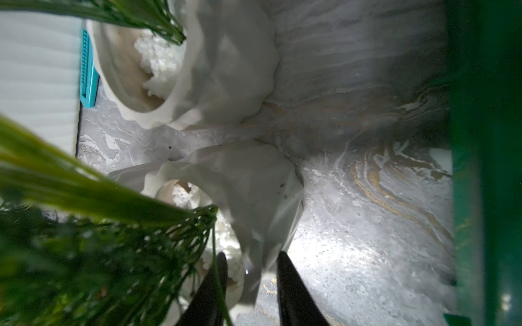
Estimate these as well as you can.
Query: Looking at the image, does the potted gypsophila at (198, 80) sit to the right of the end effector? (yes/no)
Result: No.
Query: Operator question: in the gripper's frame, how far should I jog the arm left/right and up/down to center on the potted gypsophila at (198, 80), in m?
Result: Left 0.025m and up 0.081m.
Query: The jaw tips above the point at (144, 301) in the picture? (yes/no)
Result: Yes.
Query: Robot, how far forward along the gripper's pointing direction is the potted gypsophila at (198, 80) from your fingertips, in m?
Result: Approximately 0.025m.
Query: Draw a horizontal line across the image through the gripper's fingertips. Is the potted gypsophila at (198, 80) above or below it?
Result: Above.
